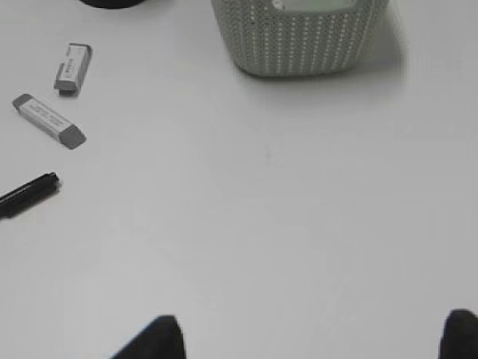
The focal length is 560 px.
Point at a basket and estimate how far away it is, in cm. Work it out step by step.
Position in the image: (280, 31)
Edges: (221, 31), (374, 31)
Apparent size = 374 - 221 = 153 px
Physical size: about 12.7 cm
Distance = focal length * physical size / apparent size = 560 * 12.7 / 153 = 46.5 cm
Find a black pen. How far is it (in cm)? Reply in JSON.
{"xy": [39, 189], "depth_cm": 39.5}
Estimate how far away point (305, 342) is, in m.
0.36
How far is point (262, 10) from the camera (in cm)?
42.7
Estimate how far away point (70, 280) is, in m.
0.37
